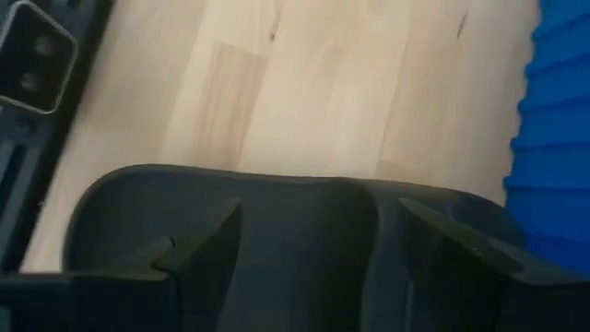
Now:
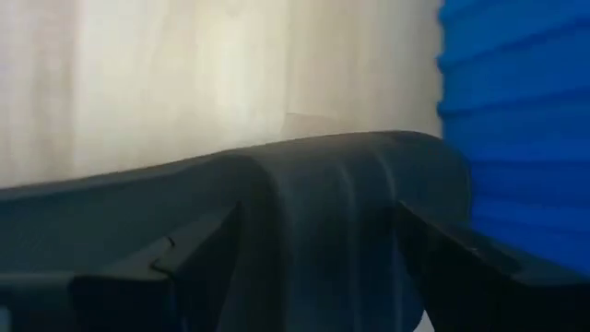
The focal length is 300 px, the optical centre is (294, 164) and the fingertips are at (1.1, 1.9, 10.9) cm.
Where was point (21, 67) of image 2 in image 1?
[227, 102]
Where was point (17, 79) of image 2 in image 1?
[223, 108]
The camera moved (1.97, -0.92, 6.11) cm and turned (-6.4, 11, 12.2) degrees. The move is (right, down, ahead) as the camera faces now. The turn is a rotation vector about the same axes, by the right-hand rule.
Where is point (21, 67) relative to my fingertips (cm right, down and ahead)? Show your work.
Match in image 1: (227, 102)
Lens distortion: small
With the camera's turn undone = (227, 102) rotated by (6.4, -11, -12.2) degrees = (143, 84)
Shift in x = 143 - 21 = 122 px
Pixels from centre = 143 - 294 = -151 px
Depth = (focal length × move right - pixels from centre × move ahead) / shift = (300 × 1.97 - (-151) × 6.11) / 122 = (591 - (-922.61)) / 122 = 1513.61 / 122 = 12.4 cm
Right of the camera = (x - centre x) × depth / focal length = (21 - 294) × 12.4 / 300 = -11.3 cm
Down from the camera = (y - centre y) × depth / focal length = (67 - 164) × 12.4 / 300 = -4.0 cm
Offset = (right, down, depth) - fingertips = (-11.3, -4.0, 12.4) - (1.1, 1.9, 10.9) = (-12.4, -5.9, 1.5) cm
Would the fingertips close on that exact spot? no
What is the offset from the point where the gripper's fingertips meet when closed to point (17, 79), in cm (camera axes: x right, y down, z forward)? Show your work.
Match in image 1: (223, 108)
Lens distortion: small
With the camera's turn undone = (223, 108) rotated by (6.4, -11, -12.2) degrees = (141, 92)
Shift in x = 141 - 17 = 124 px
Pixels from centre = 141 - 294 = -153 px
Depth = (focal length × move right - pixels from centre × move ahead) / shift = (300 × 1.97 - (-153) × 6.11) / 124 = (591 - (-934.83)) / 124 = 1525.83 / 124 = 12.3 cm
Right of the camera = (x - centre x) × depth / focal length = (17 - 294) × 12.3 / 300 = -11.4 cm
Down from the camera = (y - centre y) × depth / focal length = (79 - 164) × 12.3 / 300 = -3.5 cm
Offset = (right, down, depth) - fingertips = (-11.4, -3.5, 12.3) - (1.1, 1.9, 10.9) = (-12.5, -5.4, 1.4) cm
Would the fingertips close on that exact spot? no
